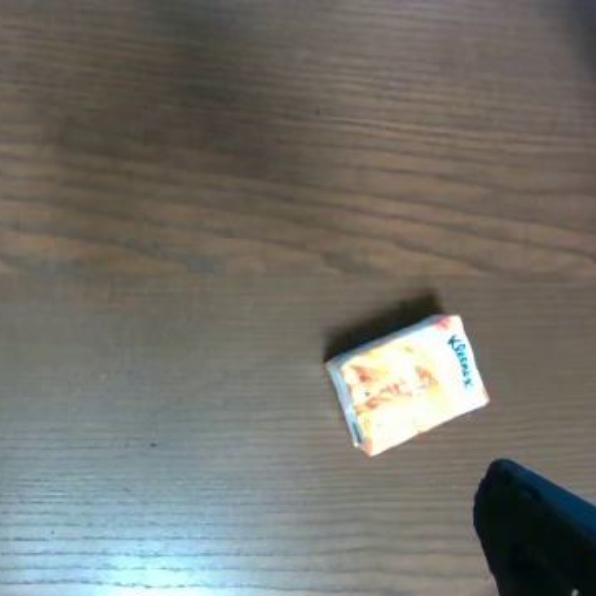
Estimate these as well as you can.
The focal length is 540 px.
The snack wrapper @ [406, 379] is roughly 5.4 cm across.
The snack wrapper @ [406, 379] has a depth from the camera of 28.4 cm.
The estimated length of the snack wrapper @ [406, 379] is 7.6 cm.
